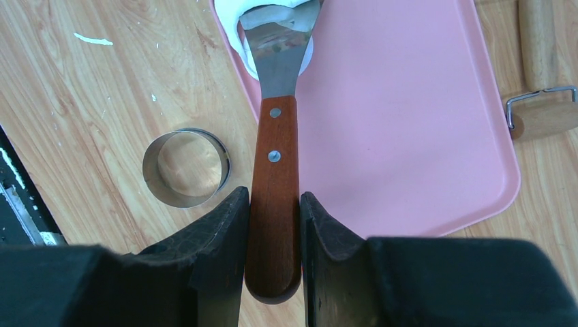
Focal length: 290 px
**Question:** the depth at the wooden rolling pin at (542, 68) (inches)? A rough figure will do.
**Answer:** 10 inches

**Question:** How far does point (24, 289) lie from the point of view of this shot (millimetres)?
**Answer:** 31 millimetres

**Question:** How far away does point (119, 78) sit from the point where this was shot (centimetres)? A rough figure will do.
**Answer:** 26 centimetres

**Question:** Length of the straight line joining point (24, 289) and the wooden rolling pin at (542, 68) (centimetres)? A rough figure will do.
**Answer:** 36 centimetres

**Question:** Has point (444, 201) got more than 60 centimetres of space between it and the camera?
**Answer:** No

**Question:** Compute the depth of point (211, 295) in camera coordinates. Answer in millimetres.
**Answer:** 82 millimetres

